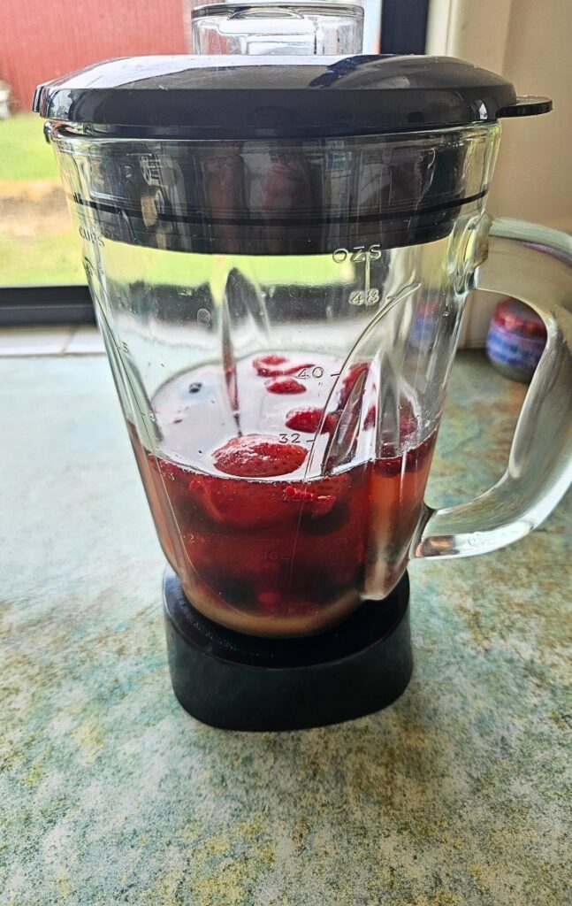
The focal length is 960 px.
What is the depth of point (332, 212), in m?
0.347
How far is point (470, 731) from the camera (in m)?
0.448
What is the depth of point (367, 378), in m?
0.406
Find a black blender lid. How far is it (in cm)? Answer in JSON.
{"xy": [279, 95], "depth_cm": 30.7}
